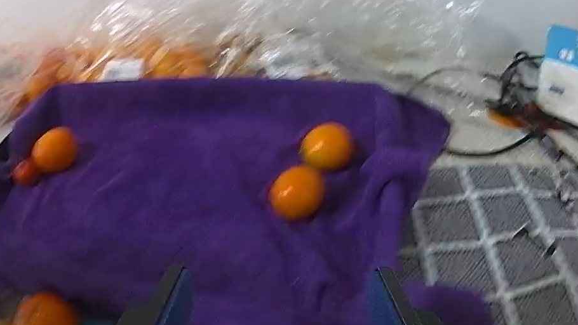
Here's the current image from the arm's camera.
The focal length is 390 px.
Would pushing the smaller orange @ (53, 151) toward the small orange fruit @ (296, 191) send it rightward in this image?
Yes
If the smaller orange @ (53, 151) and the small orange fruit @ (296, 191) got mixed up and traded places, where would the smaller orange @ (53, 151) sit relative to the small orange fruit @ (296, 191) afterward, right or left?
Right
